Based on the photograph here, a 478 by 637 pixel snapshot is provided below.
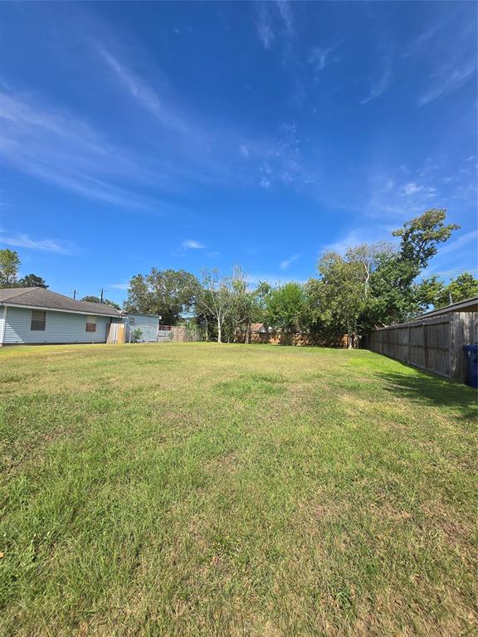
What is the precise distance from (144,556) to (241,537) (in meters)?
0.58

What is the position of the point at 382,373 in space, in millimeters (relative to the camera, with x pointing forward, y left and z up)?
(8734, -4399, -1686)

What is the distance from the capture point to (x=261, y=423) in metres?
3.84

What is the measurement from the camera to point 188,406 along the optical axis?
4.55 metres

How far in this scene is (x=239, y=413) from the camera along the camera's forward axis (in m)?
4.25

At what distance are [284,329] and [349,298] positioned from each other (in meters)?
10.1

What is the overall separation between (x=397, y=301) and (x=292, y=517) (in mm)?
29058

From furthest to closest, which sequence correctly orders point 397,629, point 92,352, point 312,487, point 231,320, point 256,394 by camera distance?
1. point 231,320
2. point 92,352
3. point 256,394
4. point 312,487
5. point 397,629

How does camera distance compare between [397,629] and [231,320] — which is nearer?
[397,629]

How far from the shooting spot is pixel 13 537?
1.78 m

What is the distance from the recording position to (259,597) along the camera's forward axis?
1.42 meters

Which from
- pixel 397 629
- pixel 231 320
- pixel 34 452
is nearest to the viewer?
pixel 397 629

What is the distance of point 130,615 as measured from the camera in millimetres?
1323

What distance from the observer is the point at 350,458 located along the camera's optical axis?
9.30ft

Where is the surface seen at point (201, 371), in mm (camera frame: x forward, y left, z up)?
(8172, 1079, -1506)

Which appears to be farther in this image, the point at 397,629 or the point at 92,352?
the point at 92,352

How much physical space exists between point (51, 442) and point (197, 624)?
2.62 meters

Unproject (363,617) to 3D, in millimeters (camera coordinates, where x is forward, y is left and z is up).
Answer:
(1336, -584, -1398)

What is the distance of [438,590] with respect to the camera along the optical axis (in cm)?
147

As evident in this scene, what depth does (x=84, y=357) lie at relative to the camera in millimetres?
10734

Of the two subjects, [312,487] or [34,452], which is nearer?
[312,487]

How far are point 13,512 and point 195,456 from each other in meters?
1.41

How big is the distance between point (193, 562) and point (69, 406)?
11.8 ft
